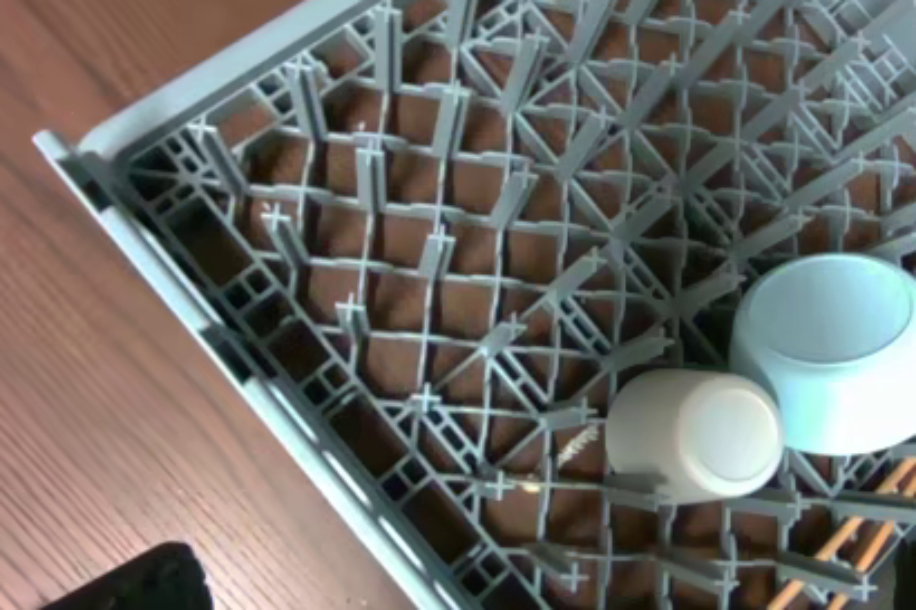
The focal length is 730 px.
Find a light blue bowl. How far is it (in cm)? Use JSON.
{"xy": [836, 342], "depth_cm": 36.7}
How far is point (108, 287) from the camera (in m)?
0.40
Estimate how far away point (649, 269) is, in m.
0.45
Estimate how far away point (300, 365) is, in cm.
40.1
